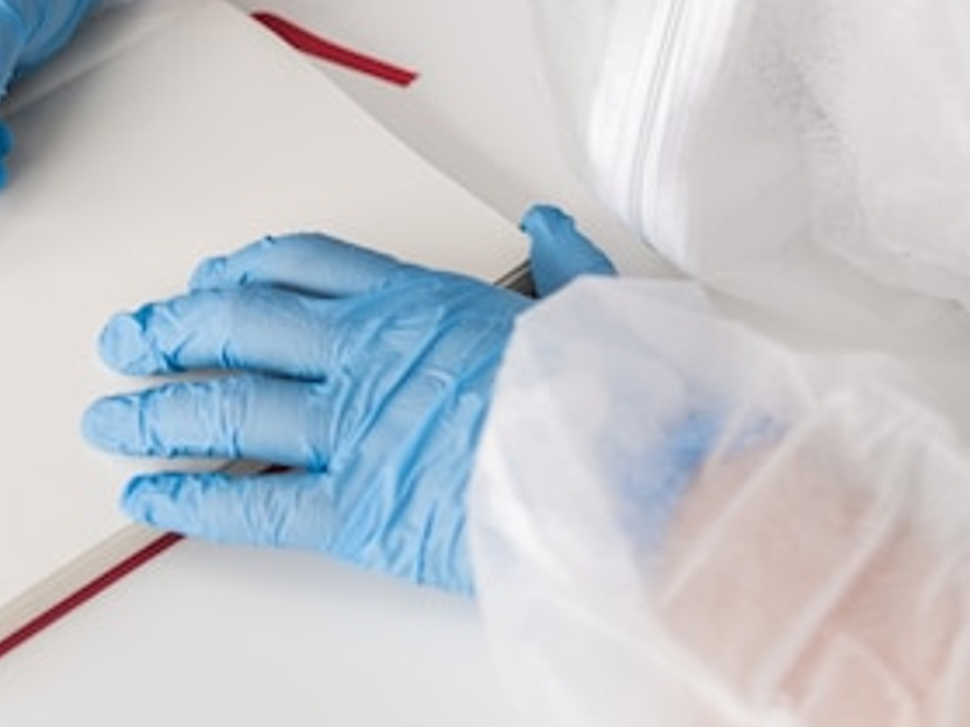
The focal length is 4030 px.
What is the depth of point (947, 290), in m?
1.119
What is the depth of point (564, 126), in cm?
117.6
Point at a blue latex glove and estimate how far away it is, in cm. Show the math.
Pixel: (321, 398)
Endpoints: (99, 446), (613, 273)
Apparent size = sqrt((613 - 99)^2 + (446 - 273)^2) = 542 px
Real size ≈ 14.3 cm
Depth = focal length * real size / apparent size = 4030 * 14.3 / 542 = 106.3 cm
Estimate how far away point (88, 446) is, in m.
1.066
